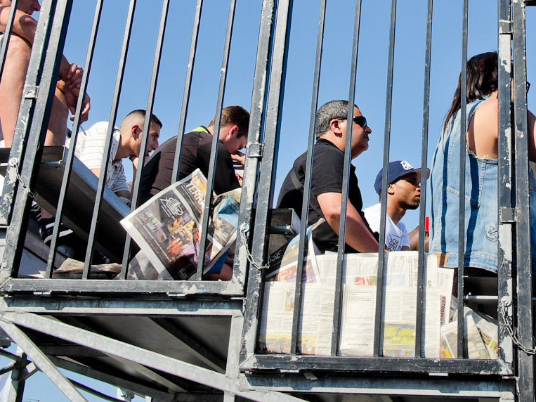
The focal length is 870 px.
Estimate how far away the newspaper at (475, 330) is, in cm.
286.3
